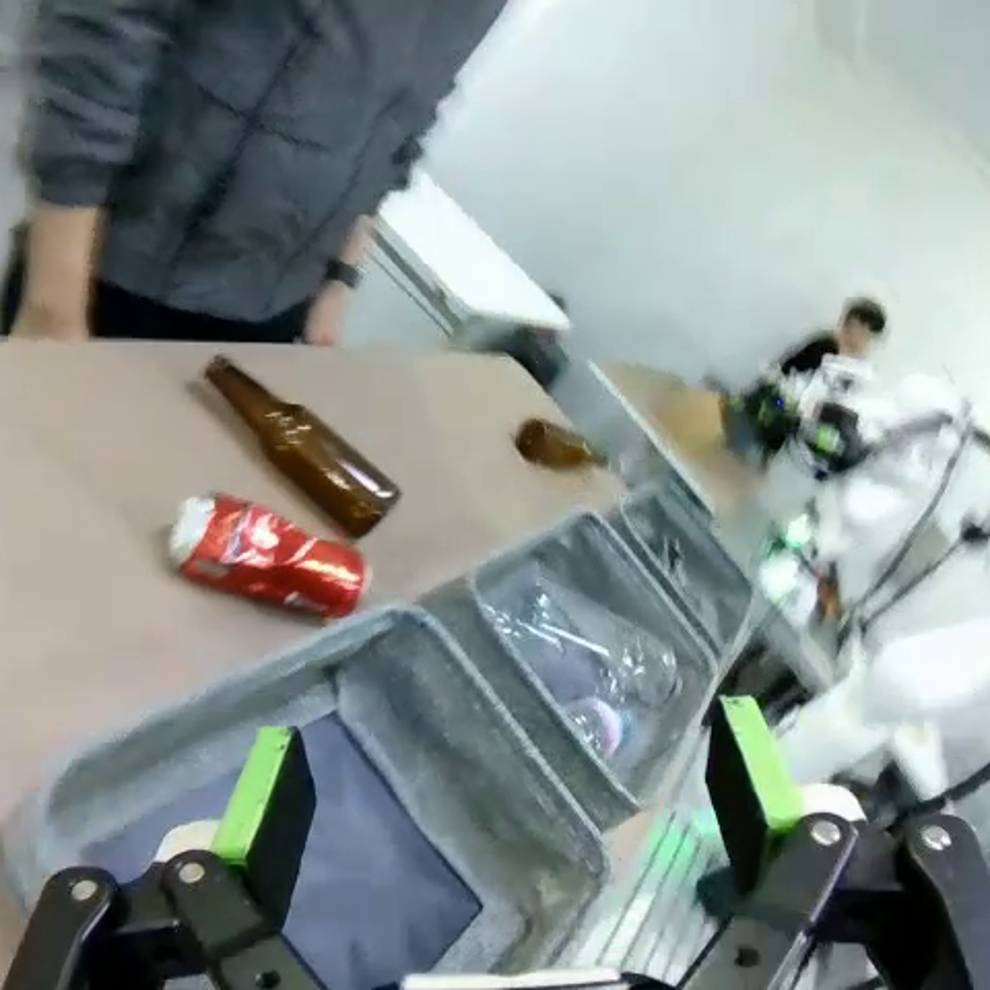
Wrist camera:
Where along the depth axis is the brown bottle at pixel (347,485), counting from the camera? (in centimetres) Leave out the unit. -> 57.7
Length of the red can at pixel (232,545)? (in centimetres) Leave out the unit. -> 13.6
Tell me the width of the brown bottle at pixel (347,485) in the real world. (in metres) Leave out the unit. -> 0.050
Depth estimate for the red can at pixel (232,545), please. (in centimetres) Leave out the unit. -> 45.5
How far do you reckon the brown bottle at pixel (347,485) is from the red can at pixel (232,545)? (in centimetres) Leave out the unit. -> 14.4
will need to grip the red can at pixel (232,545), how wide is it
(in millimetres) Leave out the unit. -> 54
